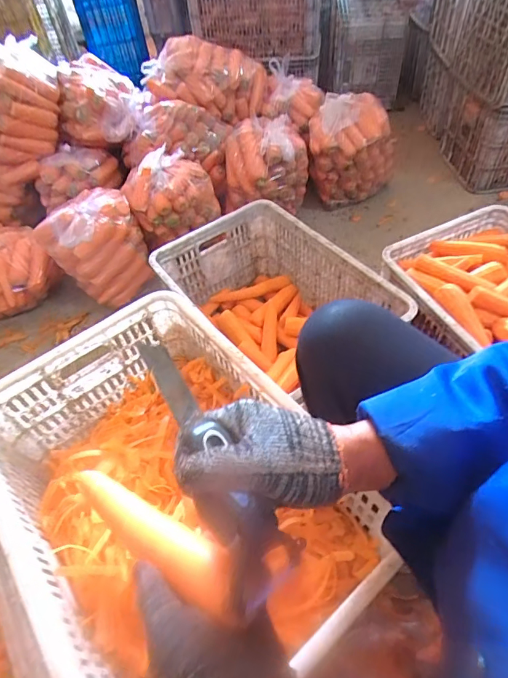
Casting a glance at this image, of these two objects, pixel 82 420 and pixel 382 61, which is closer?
pixel 82 420

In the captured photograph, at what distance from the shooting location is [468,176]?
149.7cm

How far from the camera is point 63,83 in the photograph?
4.368 feet

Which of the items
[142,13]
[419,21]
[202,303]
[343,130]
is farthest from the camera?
[142,13]

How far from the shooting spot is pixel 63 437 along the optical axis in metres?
0.853

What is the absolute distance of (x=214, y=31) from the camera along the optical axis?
1967 millimetres

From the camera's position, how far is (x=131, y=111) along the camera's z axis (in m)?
1.336

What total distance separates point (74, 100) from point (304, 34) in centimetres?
105.2

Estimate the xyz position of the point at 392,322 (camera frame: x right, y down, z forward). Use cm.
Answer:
(16.1, -1.9, 47.5)

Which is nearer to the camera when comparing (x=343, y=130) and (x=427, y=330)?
(x=427, y=330)

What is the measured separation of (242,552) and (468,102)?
1.587 meters

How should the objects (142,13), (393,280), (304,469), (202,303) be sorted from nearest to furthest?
(304,469)
(393,280)
(202,303)
(142,13)

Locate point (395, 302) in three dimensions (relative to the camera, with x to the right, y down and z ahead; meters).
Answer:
(0.285, -0.074, 0.826)

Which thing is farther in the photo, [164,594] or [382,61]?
[382,61]

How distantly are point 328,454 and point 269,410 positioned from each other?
5.2cm

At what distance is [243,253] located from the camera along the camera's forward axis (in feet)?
3.718

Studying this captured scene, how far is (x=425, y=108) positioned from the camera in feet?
6.346

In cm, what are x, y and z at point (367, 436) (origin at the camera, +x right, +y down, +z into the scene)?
(8.7, 7.4, 31.2)

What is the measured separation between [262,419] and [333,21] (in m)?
2.209

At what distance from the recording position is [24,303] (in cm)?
126.1

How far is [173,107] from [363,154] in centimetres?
62.1

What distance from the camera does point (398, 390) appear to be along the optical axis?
344 millimetres

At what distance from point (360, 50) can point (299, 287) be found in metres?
1.514
